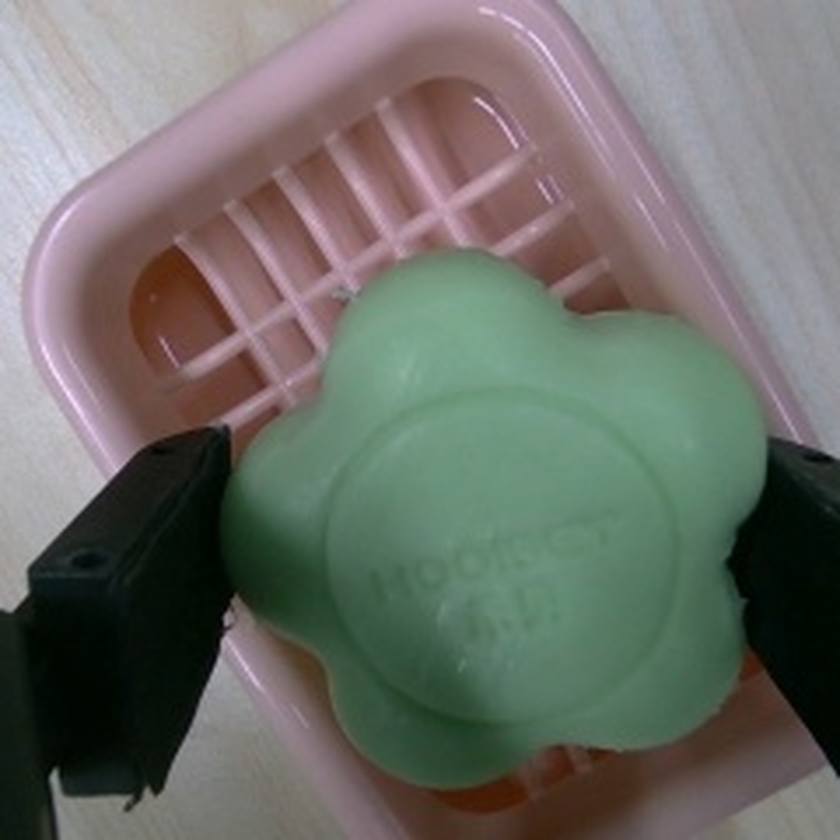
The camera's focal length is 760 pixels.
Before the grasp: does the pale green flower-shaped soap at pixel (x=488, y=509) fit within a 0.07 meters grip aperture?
yes
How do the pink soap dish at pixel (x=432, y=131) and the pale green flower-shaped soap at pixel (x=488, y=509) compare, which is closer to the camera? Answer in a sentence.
Out of the pink soap dish at pixel (x=432, y=131) and the pale green flower-shaped soap at pixel (x=488, y=509), closest to the camera is the pale green flower-shaped soap.
